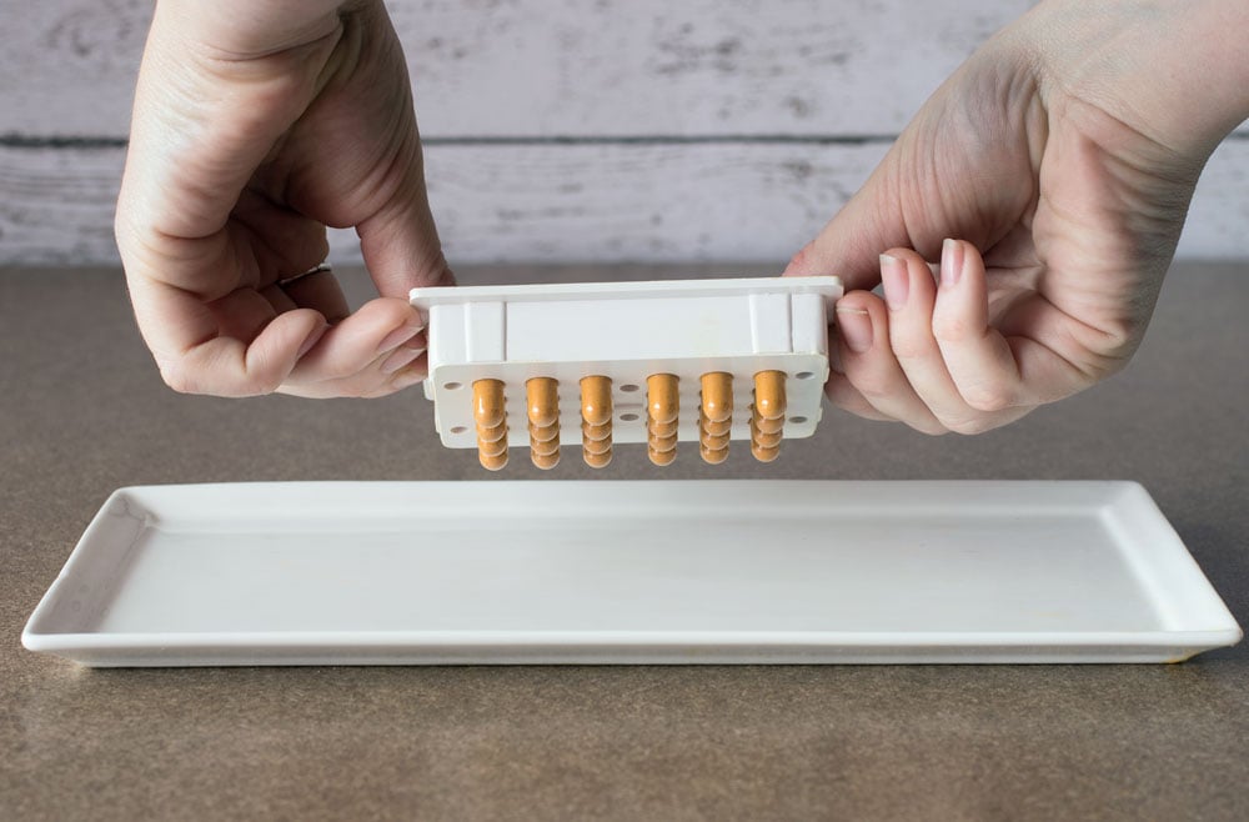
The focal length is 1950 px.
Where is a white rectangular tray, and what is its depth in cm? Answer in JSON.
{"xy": [626, 577], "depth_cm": 48.6}
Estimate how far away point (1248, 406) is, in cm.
62.1
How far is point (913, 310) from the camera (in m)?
0.47
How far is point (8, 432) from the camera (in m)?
0.60
